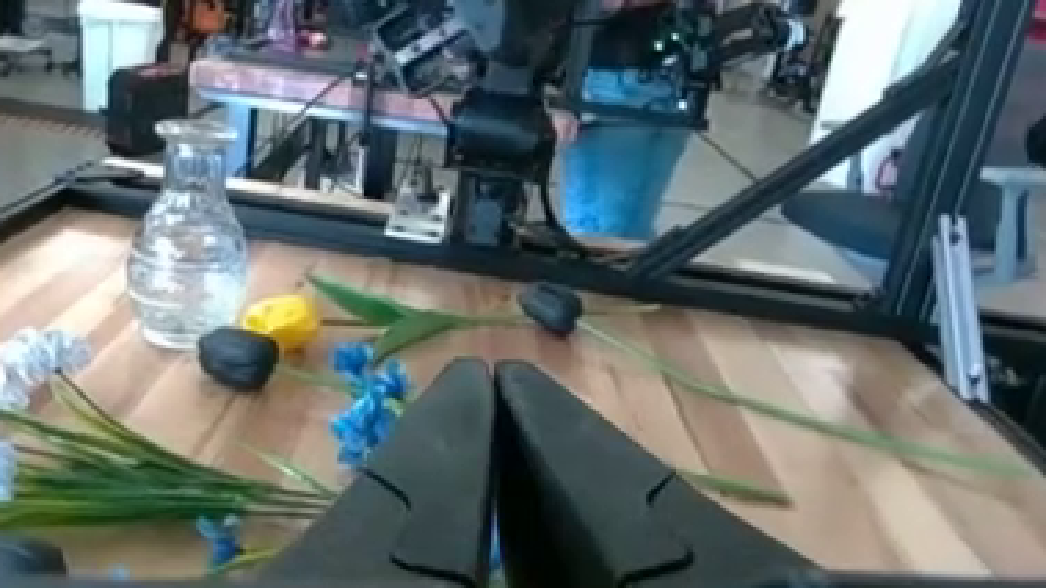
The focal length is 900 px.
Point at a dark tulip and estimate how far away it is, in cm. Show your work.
Position in the image: (235, 354)
Edge pixels: (200, 349), (272, 369)
Apparent size = sqrt((272 - 200)**2 + (369 - 349)**2) = 75 px
True size ~ 4.3 cm
Distance = focal length * true size / apparent size = 900 * 4.3 / 75 = 51.6 cm
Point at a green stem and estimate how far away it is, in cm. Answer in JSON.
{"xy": [903, 448], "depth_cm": 55.3}
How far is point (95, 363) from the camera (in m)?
0.524
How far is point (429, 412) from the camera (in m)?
0.088
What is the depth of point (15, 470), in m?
0.376
